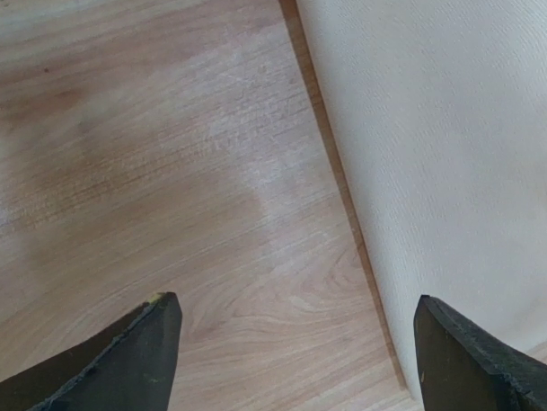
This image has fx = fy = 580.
What distance separates the spot at column 397, row 398 from the camera? Use a full sentence. -> In this image, the depth of the spot at column 397, row 398 is roughly 23.7 cm.
From this vantage point, how far off is the spot at column 43, row 2? Use a full sentence. -> The camera is separated from the spot at column 43, row 2 by 16.5 cm.
Let me know the depth of the spot at column 235, row 89. Use a full sentence. -> The camera sees the spot at column 235, row 89 at a depth of 18.8 cm.
Please tell me the depth of the spot at column 151, row 244 as seen from the camera. Use a full sentence. -> Relative to the camera, the spot at column 151, row 244 sits at a depth of 19.0 cm.
How far apart, point to point, are the spot at column 16, row 101 and the spot at column 235, row 89? Use a full sentence. -> A straight line from the spot at column 16, row 101 to the spot at column 235, row 89 would be 6.4 cm long.
Is the spot at column 16, row 101 or the spot at column 528, row 43 the nearer one? Use a full sentence. -> For the spot at column 16, row 101 versus the spot at column 528, row 43, closer to the camera is the spot at column 16, row 101.
In this image, is the spot at column 255, row 197 over 50 cm away from the camera? -> No.
